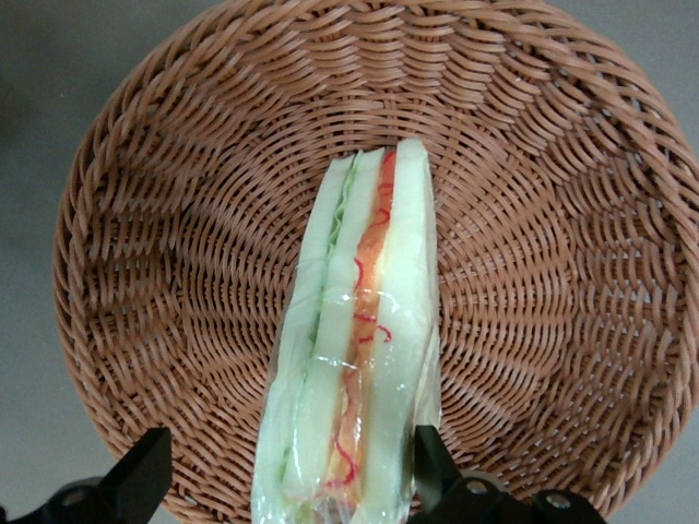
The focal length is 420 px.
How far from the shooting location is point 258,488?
14.7 cm

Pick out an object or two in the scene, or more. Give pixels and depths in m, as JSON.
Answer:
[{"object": "basket", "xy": [164, 251], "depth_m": 0.226}]

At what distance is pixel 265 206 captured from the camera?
0.220 meters

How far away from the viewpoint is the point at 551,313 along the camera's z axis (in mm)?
223

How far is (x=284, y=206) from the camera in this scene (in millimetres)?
220

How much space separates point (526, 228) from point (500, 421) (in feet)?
0.367

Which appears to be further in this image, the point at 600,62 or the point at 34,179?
the point at 34,179

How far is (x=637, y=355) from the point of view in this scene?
0.646ft

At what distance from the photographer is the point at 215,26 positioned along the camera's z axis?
15.9 cm

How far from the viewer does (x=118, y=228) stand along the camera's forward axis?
199 millimetres

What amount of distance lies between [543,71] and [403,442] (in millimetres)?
148

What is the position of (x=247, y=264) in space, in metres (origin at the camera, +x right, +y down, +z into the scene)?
(-0.057, -0.002, 0.231)

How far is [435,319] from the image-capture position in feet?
0.541

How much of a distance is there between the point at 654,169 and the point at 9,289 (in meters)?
0.340

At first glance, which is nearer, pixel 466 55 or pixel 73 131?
pixel 466 55

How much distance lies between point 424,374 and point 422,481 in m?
0.035

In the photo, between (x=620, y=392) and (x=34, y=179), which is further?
(x=34, y=179)

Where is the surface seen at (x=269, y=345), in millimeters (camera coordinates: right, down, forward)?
(-47, 44, 240)
